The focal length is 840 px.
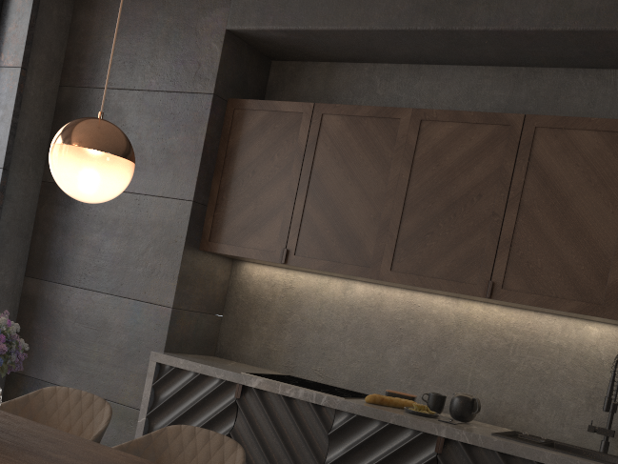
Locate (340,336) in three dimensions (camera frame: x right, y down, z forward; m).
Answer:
(0.18, 0.58, 4.65)

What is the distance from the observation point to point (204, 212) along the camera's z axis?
15.7 feet

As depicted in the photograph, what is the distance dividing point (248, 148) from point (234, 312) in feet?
3.21

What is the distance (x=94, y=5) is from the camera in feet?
17.4

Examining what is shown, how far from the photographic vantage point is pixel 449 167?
4153 millimetres

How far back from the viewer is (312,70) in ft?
16.6

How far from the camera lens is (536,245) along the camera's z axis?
388 centimetres

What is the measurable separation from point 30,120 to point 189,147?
3.64ft

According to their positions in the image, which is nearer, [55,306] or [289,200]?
[289,200]

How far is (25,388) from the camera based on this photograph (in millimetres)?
5077

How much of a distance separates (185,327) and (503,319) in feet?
5.79

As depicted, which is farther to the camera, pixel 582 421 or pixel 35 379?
pixel 35 379

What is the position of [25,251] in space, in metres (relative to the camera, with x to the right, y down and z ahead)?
(-1.77, 0.12, 5.22)

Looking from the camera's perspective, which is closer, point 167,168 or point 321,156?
point 321,156

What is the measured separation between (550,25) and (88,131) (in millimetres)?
2368

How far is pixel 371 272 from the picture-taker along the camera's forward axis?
424 centimetres

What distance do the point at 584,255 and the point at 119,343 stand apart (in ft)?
8.44

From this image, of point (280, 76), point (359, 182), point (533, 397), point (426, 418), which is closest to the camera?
point (426, 418)

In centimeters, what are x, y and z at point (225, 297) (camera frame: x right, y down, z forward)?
(-51, 40, 506)

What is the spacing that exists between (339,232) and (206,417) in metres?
1.19

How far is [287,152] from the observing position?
462 centimetres

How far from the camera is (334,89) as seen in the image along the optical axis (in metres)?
4.95

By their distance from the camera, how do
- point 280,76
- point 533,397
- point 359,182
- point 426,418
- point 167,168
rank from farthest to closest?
point 280,76, point 167,168, point 359,182, point 533,397, point 426,418
